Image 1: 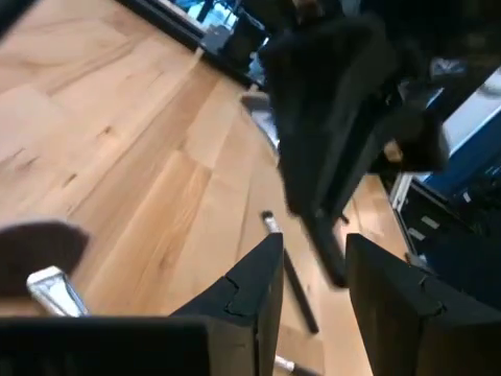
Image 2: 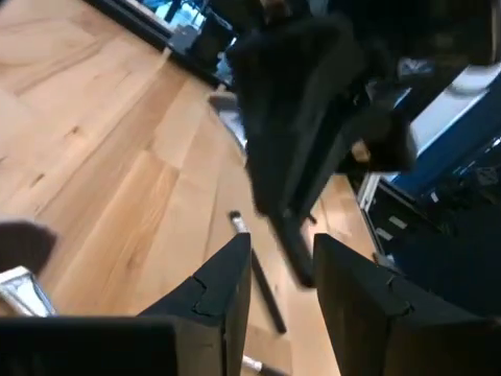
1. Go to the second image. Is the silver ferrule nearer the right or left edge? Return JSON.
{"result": "left"}
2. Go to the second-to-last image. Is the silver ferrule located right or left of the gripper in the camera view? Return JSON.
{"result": "left"}
